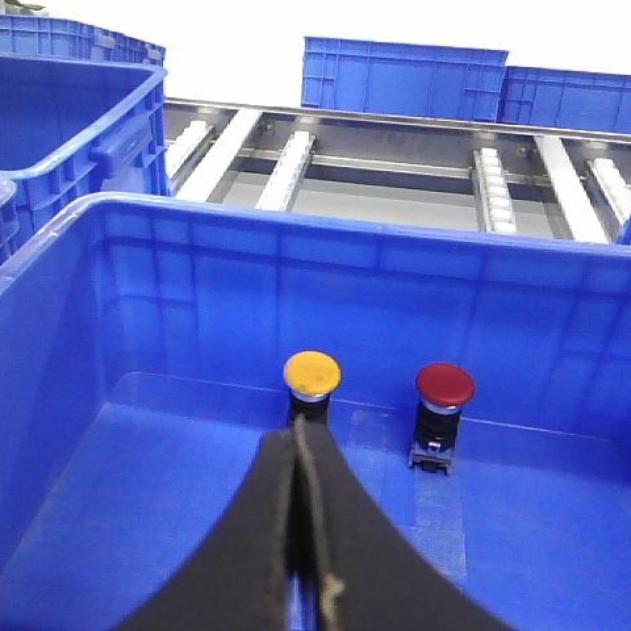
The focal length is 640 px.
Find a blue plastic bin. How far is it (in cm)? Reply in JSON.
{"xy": [53, 115], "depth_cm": 75.8}
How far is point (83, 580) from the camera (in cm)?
37.9
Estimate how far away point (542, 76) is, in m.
1.375
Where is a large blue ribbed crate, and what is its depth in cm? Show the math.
Location: (443, 82)
Edges: (304, 72), (501, 86)
Size in the image = √((501 − 304)² + (86 − 72)²) = 197 px
Physical size ≈ 36.6 cm
Distance from the camera = focal length × physical size / size in the image = 640 × 36.6 / 197 = 118.9 cm
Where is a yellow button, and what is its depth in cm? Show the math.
Location: (312, 373)
Edges: (284, 373), (341, 373)
Size in the image = 341 − 284 = 57 px
Physical size ≈ 3.7 cm
Distance from the camera = focal length × physical size / size in the image = 640 × 3.7 / 57 = 41.5 cm
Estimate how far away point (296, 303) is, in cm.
46.0
